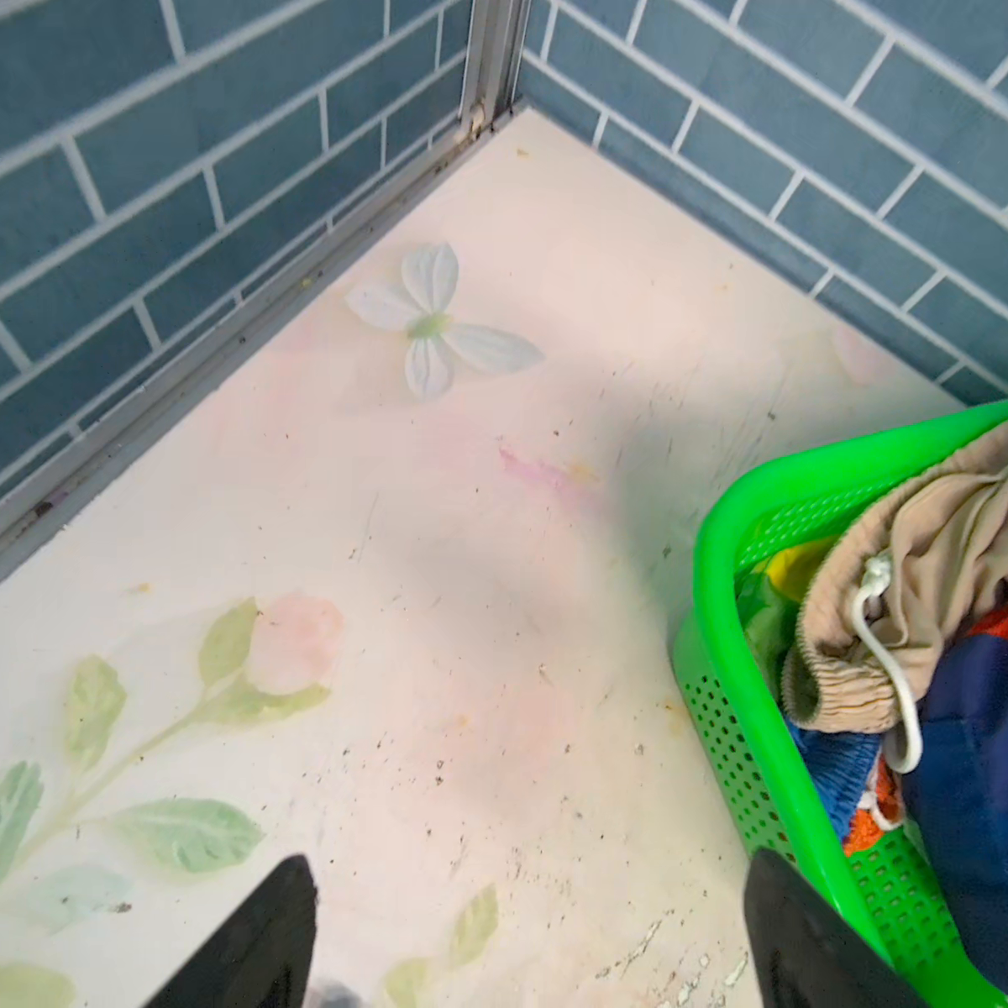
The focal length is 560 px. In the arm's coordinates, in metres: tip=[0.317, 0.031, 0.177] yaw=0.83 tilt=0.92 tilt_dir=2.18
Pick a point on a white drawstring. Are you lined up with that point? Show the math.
White drawstring: pixel (879, 569)
Spot straight below the gripper: (413, 843)
Error right in the image ≈ 0.199 m
Error up in the image ≈ 0.106 m
Image right, in the arm's axes = (cos(yaw), sin(yaw)) = (cos(0.83), sin(0.83)) = (0.675, 0.738)
Image up, in the arm's axes = (-sin(yaw), cos(yaw)) = (-0.738, 0.675)
Move = error right × image right + error up × image up = 0.199 × (0.675, 0.738) + 0.106 × (-0.738, 0.675) = (0.056, 0.218) m
Target = tip + move = (0.317, 0.031) + (0.056, 0.218) = (0.373, 0.249) m
Length of the move = √(0.056² + 0.218²) = 0.225 m
Lined up (within 0.02 m)? 0.225 ≥ 0.02, so no
